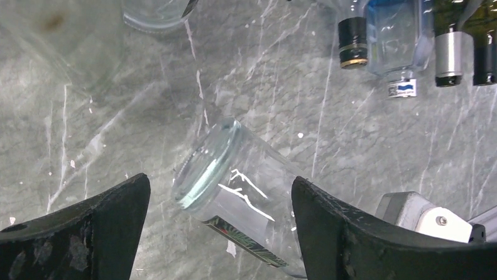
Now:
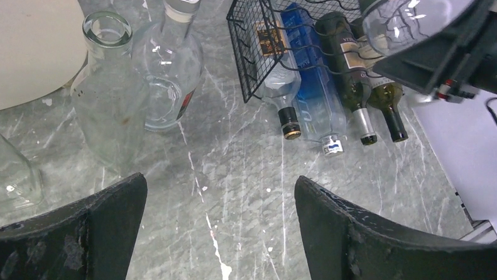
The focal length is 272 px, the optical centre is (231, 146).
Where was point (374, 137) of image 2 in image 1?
[458, 78]
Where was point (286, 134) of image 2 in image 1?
[344, 62]
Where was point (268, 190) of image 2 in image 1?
[300, 135]
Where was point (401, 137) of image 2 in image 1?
[489, 81]
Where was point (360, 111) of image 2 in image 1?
[450, 36]
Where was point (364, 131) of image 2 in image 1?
[446, 67]
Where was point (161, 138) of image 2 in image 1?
[156, 45]
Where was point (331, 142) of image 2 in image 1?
[403, 81]
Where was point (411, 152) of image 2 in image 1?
[481, 99]
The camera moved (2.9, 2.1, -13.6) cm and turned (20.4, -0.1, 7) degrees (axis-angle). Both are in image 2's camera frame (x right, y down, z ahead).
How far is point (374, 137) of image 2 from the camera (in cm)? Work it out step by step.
Match in image 1: (458, 78)
Lens distortion: small
Corrected for the turn = (458, 78) rotated by (-20.4, 0.1, -7) degrees = (446, 150)
Parallax in x = 446 - 374 = 72 px
Pixels from centre = 446 - 231 = 215 px
Depth = (focal length * move right - pixels from centre * move ahead) / parallax = (272 * 2.9 - 215 * (-13.6)) / 72 = (788.8 - (-2924)) / 72 = 3712.8 / 72 = 51.6 cm
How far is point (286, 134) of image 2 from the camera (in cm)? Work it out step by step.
Match in image 1: (344, 62)
Lens distortion: small
Corrected for the turn = (344, 62) rotated by (-20.4, 0.1, -7) degrees = (334, 149)
Parallax in x = 334 - 286 = 48 px
Pixels from centre = 334 - 231 = 103 px
Depth = (focal length * move right - pixels from centre * move ahead) / parallax = (272 * 2.9 - 103 * (-13.6)) / 48 = (788.8 - (-1400.8)) / 48 = 2189.6 / 48 = 45.6 cm
